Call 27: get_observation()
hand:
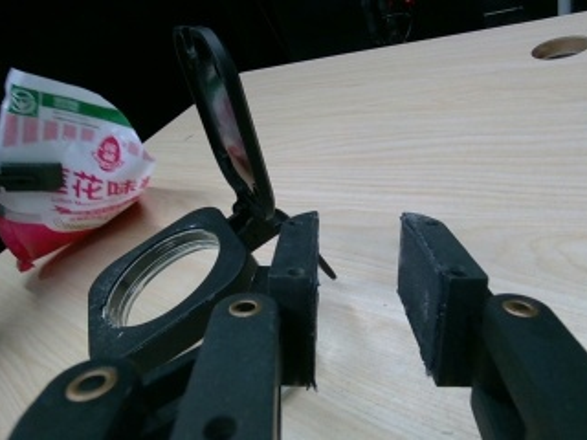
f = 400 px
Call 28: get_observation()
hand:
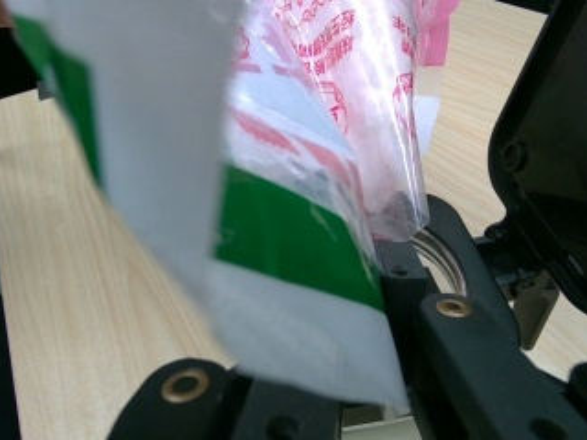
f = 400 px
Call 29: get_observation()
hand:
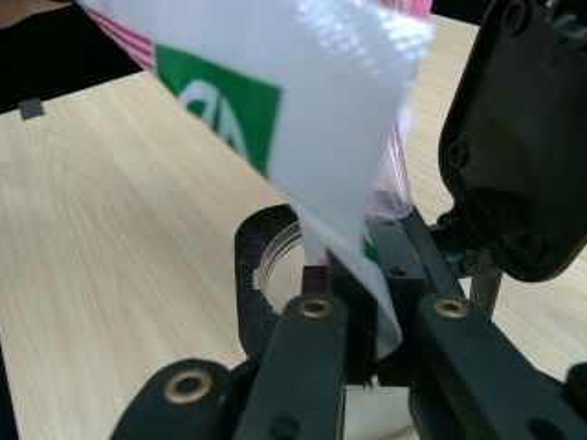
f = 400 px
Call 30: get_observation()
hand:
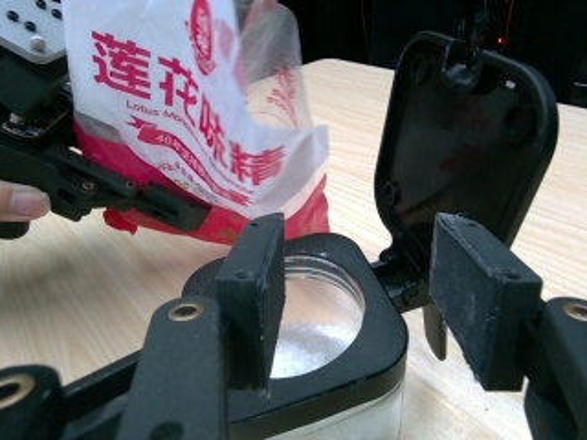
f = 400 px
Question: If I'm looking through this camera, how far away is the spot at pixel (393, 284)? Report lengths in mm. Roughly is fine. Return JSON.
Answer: {"value_mm": 147}

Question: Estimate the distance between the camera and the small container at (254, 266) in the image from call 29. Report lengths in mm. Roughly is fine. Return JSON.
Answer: {"value_mm": 145}

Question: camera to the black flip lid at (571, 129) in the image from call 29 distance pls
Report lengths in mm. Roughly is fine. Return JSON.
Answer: {"value_mm": 95}

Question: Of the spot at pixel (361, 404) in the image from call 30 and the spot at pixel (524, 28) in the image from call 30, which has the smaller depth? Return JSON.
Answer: {"value": "spot at pixel (361, 404) in the image from call 30"}

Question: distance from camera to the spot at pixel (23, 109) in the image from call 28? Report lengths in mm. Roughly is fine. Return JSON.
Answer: {"value_mm": 411}

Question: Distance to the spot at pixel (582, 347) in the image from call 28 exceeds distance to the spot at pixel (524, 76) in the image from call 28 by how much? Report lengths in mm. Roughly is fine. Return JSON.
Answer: {"value_mm": 63}

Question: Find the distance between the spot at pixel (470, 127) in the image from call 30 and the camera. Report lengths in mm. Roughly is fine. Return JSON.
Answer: {"value_mm": 108}

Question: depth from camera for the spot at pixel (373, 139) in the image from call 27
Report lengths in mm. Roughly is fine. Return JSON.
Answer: {"value_mm": 364}

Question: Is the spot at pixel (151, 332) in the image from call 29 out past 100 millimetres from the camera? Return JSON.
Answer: {"value": true}

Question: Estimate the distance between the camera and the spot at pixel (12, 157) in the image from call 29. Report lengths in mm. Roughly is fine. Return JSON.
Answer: {"value_mm": 383}

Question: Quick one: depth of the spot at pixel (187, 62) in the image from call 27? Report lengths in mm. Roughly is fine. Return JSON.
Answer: {"value_mm": 176}

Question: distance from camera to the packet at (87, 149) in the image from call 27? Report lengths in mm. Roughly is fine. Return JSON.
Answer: {"value_mm": 344}

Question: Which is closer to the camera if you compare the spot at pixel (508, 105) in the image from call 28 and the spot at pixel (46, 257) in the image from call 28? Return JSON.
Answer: {"value": "spot at pixel (508, 105) in the image from call 28"}

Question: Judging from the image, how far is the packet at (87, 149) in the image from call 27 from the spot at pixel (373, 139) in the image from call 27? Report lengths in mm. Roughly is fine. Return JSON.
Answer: {"value_mm": 246}

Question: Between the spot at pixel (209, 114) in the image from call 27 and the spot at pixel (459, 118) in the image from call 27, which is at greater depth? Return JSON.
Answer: {"value": "spot at pixel (459, 118) in the image from call 27"}

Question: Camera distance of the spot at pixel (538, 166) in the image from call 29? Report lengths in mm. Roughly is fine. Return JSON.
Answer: {"value_mm": 107}

